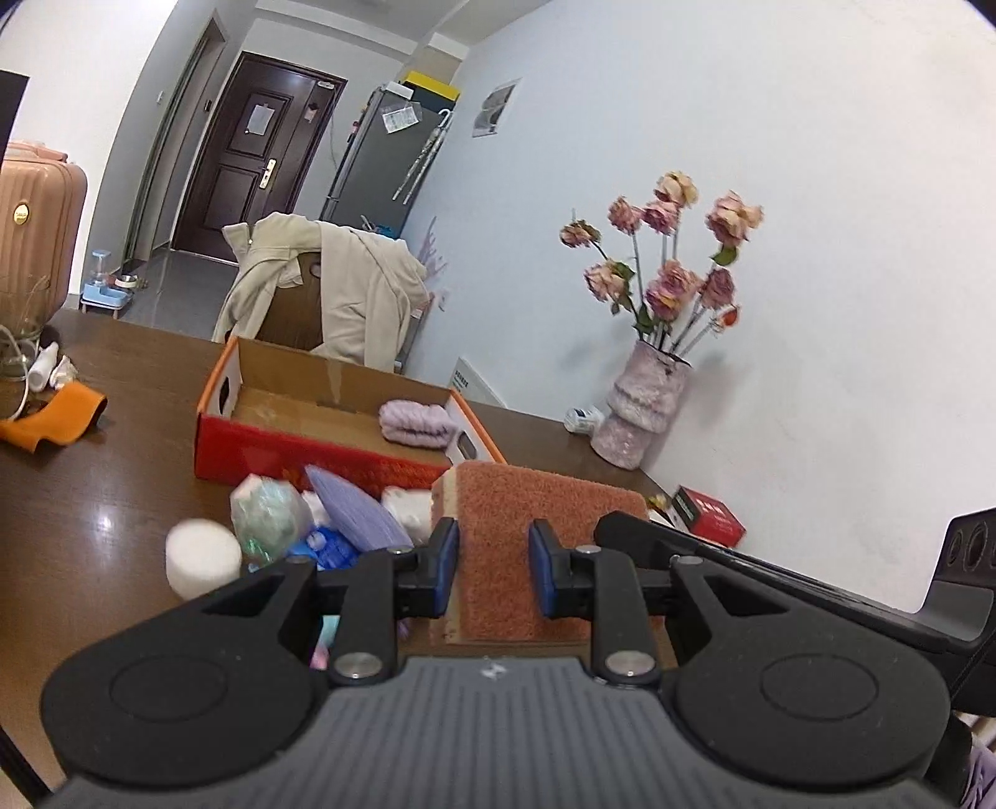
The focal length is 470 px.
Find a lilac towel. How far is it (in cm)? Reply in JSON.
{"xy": [406, 422], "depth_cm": 59.6}
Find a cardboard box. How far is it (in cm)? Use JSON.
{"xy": [274, 408], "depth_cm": 54.3}
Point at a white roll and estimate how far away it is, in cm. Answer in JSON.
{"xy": [202, 549], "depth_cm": 26.8}
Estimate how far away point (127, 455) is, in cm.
33.9
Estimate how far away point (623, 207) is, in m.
0.790
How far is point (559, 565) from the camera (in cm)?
10.6
